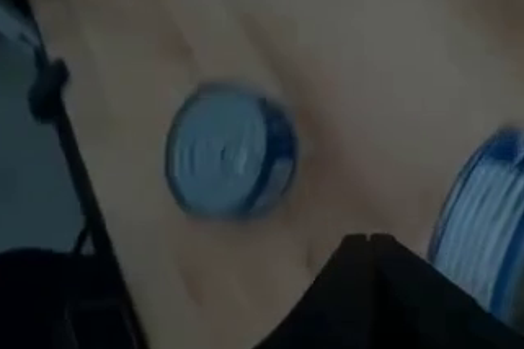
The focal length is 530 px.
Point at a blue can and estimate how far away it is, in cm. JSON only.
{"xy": [229, 139], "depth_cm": 32.2}
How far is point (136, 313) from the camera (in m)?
0.39
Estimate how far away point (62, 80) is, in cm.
49.3
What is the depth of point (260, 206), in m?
0.33
